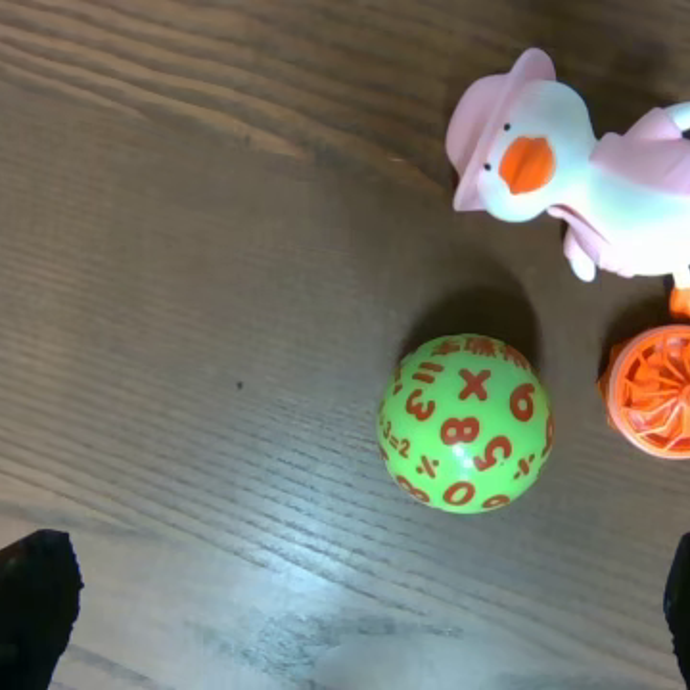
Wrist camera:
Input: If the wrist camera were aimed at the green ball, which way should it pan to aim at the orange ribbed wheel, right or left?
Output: right
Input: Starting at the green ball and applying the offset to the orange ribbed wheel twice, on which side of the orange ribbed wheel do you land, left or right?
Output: right
